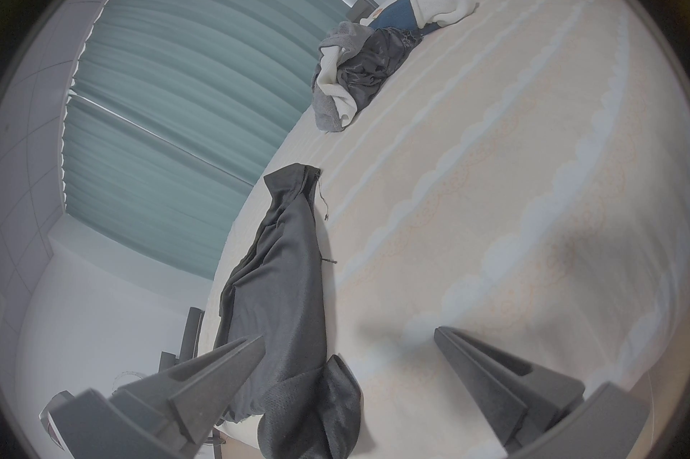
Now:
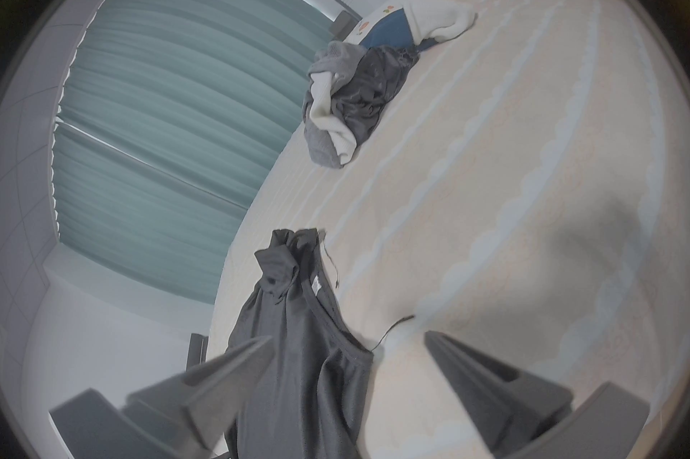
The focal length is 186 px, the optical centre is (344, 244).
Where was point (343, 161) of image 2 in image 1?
[344, 124]
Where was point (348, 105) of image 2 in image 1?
[351, 74]
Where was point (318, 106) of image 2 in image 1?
[325, 74]
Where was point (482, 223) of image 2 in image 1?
[450, 146]
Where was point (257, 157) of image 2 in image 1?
[266, 135]
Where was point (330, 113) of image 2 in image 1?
[336, 82]
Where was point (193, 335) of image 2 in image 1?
[192, 309]
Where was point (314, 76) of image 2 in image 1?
[323, 50]
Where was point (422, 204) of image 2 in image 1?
[404, 142]
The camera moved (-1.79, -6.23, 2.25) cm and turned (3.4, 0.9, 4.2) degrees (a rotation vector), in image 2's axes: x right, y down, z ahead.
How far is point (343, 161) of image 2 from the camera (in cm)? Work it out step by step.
Match in image 1: (344, 124)
Lens distortion: too large to triangulate
Estimated depth ~ 29.0 cm
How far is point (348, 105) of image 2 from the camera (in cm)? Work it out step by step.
Match in image 1: (351, 74)
Lens distortion: too large to triangulate
Estimated depth ~ 24.4 cm
